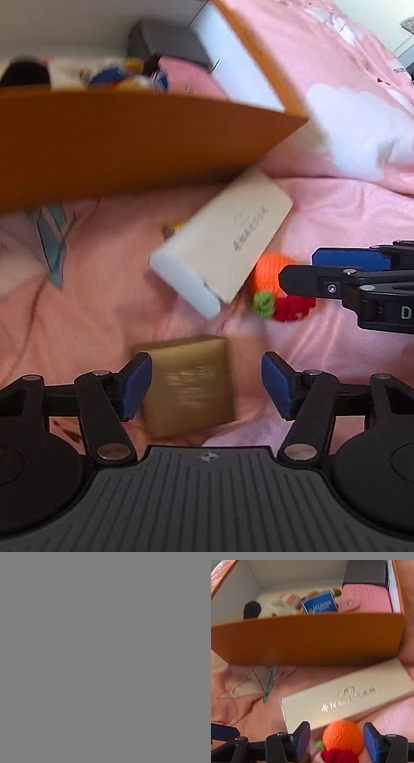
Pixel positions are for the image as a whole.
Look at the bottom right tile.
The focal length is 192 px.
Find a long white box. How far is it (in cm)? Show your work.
Location: (348, 695)
Edge pixels: (284, 720), (409, 675)
Size in the image = sqrt((409 - 284)^2 + (720 - 675)^2) = 133 px
True size ≈ 15.5 cm
Distance = focal length * true size / size in the image = 192 * 15.5 / 133 = 22.4 cm
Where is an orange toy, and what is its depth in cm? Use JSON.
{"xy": [343, 736], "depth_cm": 18.0}
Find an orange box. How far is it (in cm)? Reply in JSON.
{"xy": [300, 642], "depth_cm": 23.4}
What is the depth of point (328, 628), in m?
0.205
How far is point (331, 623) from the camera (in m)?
0.197
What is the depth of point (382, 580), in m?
0.271
